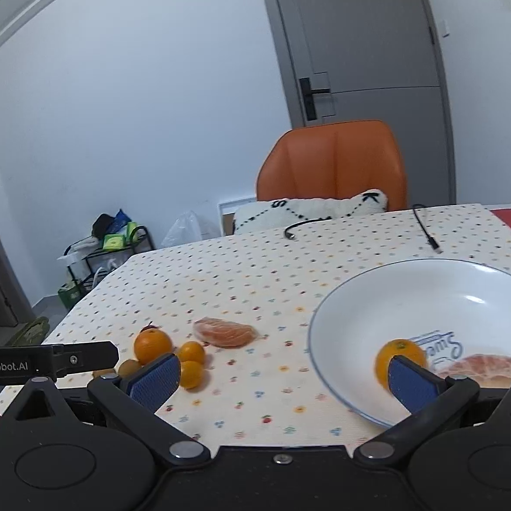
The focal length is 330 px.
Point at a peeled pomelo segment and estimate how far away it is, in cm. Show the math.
Location: (216, 332)
Opposite edges: (221, 347), (227, 320)
Apparent span = sqrt((227 - 221)^2 + (347 - 320)^2) = 28 px
Real span ≈ 2.7 cm
Distance from the camera = focal length * real span / apparent span = 330 * 2.7 / 28 = 31.8 cm
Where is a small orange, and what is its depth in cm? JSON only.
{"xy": [192, 350], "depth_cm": 28.7}
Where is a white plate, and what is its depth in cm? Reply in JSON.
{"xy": [460, 308], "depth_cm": 27.1}
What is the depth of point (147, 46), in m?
1.375
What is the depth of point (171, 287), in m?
0.460
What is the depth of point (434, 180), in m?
1.638
